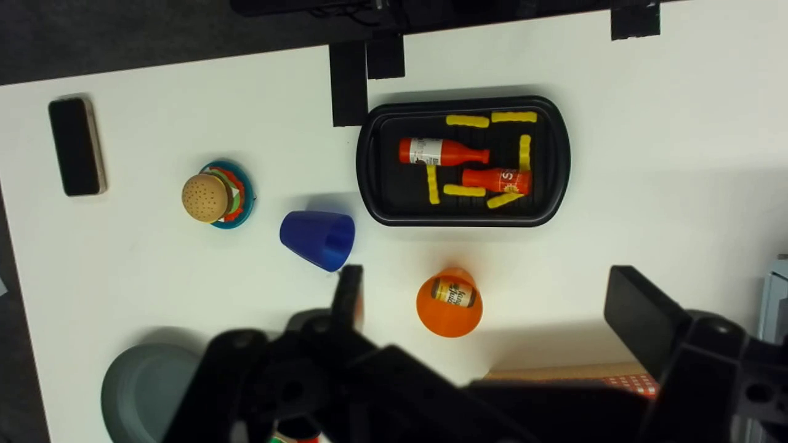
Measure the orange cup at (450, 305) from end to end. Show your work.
Actual size ≈ 8.1 cm
Edge pixels: (433, 276), (467, 334)
Size in the image = √((467 − 433)² + (334 − 276)²) = 67 px
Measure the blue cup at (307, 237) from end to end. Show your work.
Actual size ≈ 10.1 cm
Edge pixels: (279, 233), (353, 245)
Size in the image = √((353 − 279)² + (245 − 233)²) = 75 px
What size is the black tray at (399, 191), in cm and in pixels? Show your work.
Actual size ≈ 26.0 cm
Edge pixels: (356, 161), (570, 161)
Size in the image = 570 − 356 = 214 px
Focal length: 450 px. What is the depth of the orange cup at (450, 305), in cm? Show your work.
Depth = focal length × actual size ÷ size in the image = 450 × 8.1 ÷ 67 = 54.4 cm
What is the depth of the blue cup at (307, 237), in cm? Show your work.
Depth = focal length × actual size ÷ size in the image = 450 × 10.1 ÷ 75 = 60.6 cm
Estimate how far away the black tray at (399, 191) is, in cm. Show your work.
Depth = focal length × actual size ÷ size in the image = 450 × 26.0 ÷ 214 = 54.7 cm
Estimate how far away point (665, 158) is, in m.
0.520
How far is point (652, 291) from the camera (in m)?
0.134
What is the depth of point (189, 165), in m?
0.670
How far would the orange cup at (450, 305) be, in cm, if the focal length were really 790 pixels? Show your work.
Depth = focal length × actual size ÷ size in the image = 790 × 8.1 ÷ 67 = 95.5 cm
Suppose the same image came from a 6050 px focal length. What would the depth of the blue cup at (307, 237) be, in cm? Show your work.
Depth = focal length × actual size ÷ size in the image = 6050 × 10.1 ÷ 75 = 814.7 cm
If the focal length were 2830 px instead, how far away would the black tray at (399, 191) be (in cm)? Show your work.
Depth = focal length × actual size ÷ size in the image = 2830 × 26.0 ÷ 214 = 343.8 cm
